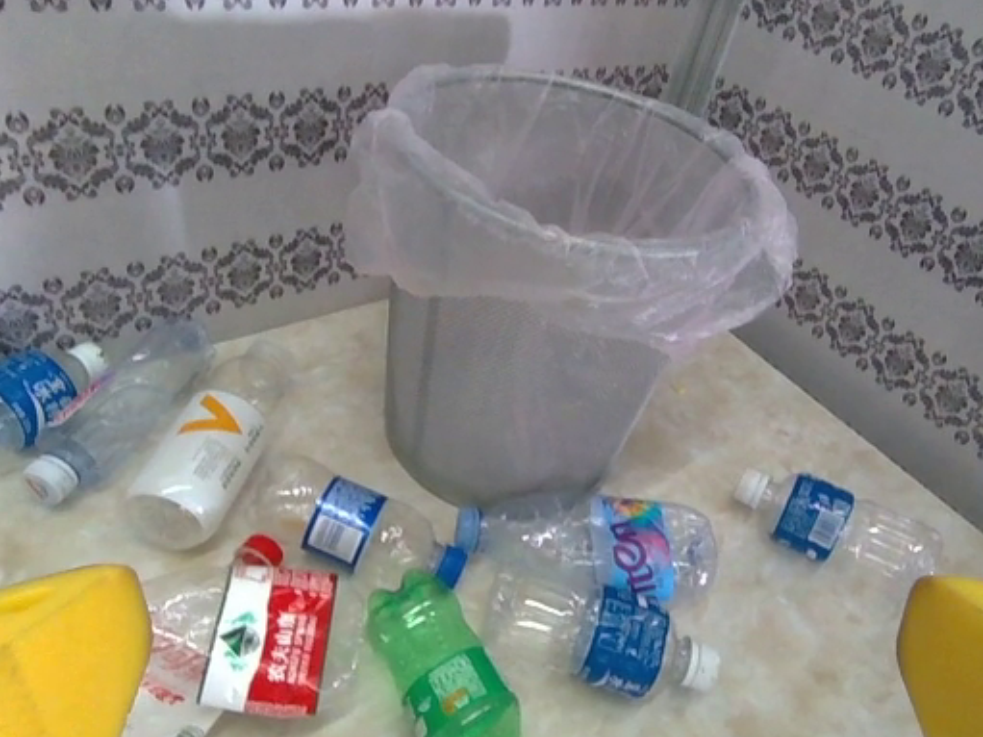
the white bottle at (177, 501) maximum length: 189 mm.
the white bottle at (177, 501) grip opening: 64 mm.
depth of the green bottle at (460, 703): 435 mm.
